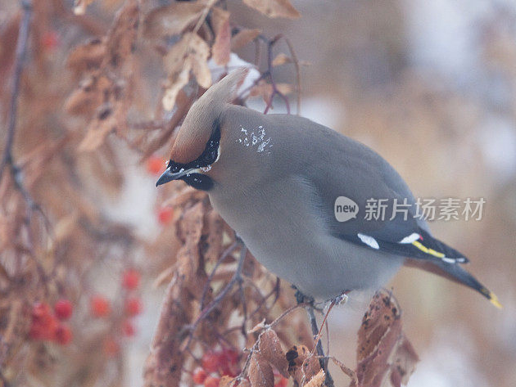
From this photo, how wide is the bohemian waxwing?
I'd estimate 6.8 cm.
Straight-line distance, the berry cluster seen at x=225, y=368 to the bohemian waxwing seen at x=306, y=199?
About 9.5 cm.
